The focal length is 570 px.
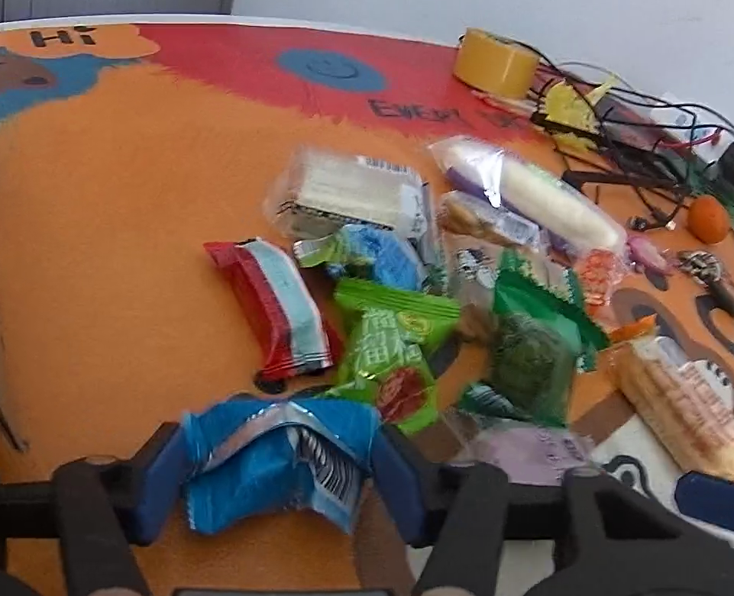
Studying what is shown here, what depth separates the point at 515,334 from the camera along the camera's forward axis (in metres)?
0.20

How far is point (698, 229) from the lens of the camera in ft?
1.43

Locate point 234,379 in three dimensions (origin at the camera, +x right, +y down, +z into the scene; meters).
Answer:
(-0.044, 0.027, 0.185)

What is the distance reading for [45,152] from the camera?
0.804 feet

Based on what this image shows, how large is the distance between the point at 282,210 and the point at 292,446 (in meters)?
0.12

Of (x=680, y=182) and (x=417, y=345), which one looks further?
(x=680, y=182)

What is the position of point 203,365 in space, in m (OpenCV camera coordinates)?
(-0.055, 0.023, 0.185)

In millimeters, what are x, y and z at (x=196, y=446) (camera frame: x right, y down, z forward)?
(-41, 37, 132)

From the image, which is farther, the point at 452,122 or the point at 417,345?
the point at 452,122

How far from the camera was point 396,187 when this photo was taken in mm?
255

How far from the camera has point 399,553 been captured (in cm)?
15.8

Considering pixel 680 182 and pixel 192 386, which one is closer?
pixel 192 386

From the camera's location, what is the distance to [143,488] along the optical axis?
0.308ft

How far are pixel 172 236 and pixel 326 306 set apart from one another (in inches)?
2.90

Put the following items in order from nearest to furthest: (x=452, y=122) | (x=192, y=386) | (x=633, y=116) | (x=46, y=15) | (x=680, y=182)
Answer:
(x=192, y=386) < (x=452, y=122) < (x=680, y=182) < (x=633, y=116) < (x=46, y=15)

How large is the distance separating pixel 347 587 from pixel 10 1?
1.89 meters

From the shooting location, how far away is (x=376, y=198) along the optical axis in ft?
0.81

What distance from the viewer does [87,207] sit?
225 mm

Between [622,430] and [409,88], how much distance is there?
0.33 meters

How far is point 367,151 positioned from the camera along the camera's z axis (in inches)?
13.39

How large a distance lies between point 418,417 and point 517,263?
0.10m

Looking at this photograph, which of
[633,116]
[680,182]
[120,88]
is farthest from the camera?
[633,116]

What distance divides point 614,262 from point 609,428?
0.323 ft
